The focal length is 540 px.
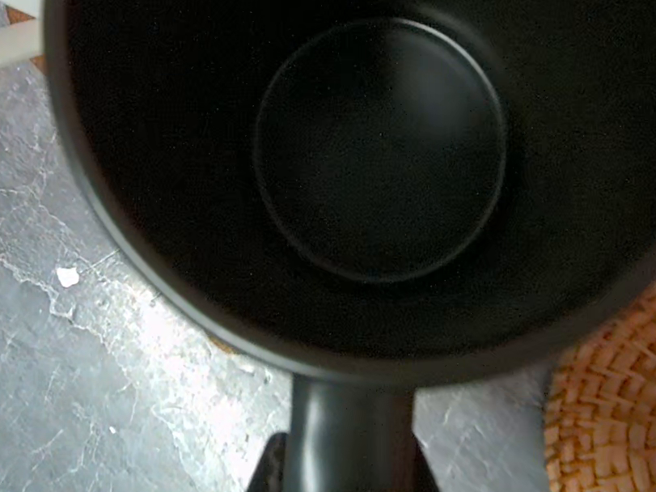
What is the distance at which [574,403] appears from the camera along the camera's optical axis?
170 mm

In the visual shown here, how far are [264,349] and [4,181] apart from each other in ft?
0.64

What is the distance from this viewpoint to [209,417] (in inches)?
7.67

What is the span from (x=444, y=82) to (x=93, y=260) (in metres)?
0.14

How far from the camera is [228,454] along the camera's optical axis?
0.635 feet

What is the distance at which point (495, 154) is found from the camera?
0.389 feet

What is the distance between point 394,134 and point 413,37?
0.02m

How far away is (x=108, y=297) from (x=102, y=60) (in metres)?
0.15

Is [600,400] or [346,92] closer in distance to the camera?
[346,92]

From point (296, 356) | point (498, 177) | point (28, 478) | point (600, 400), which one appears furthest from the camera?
point (28, 478)

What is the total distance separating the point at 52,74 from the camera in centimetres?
5.9

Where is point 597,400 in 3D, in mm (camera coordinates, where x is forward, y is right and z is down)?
(169, 79, 41)

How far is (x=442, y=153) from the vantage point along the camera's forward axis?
120 millimetres

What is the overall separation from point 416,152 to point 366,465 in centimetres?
6.8

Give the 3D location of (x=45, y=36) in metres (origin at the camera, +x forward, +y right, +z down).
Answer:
(0.059, -0.032, -0.022)

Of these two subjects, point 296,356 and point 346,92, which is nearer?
point 296,356

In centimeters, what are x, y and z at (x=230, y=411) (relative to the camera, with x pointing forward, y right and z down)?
(19.4, -3.3, 5.0)

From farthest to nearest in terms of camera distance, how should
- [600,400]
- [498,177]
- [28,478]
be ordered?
[28,478] > [600,400] > [498,177]

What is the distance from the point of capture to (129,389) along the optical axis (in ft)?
0.66

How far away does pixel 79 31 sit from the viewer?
62mm

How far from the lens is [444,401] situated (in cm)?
18.2
